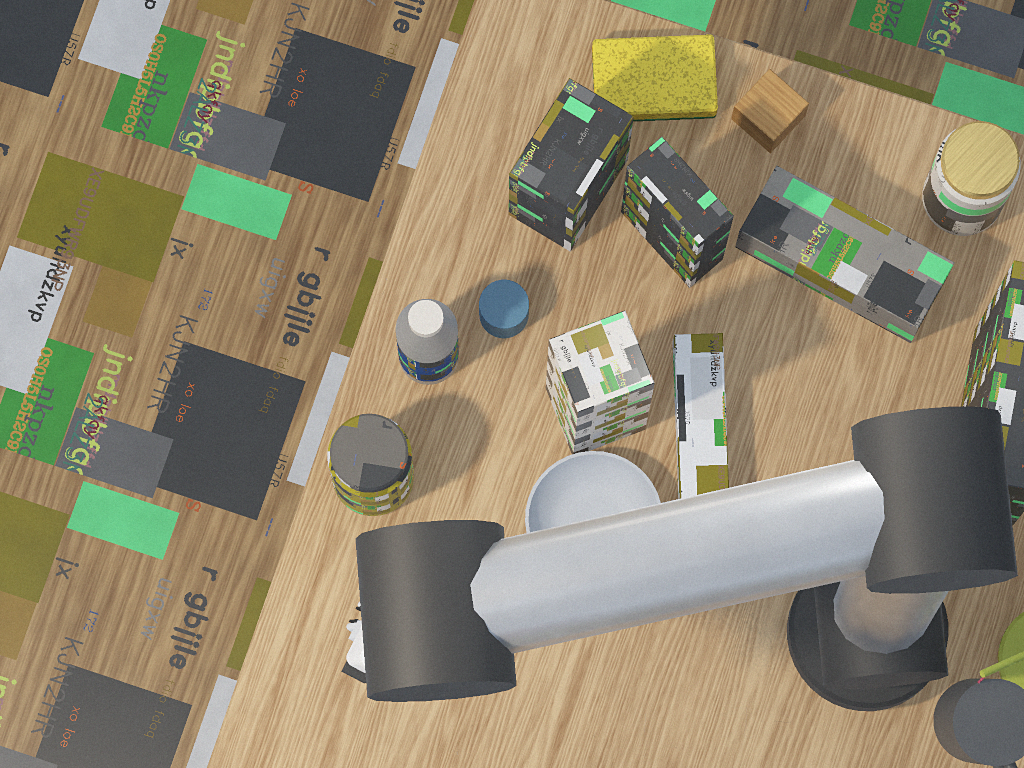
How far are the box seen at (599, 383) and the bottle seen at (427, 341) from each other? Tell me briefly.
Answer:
The distance is about 0.17 m.
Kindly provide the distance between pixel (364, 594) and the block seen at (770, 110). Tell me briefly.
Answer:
Roughly 0.90 m.
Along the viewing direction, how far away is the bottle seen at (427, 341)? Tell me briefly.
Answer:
Depth: 3.54 m.
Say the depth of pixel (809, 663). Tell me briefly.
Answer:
Somewhere near 3.60 m.
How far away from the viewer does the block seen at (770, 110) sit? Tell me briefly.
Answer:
It's roughly 3.68 m from the lens.
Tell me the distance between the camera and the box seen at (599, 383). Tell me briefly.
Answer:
I'd say 3.45 m.
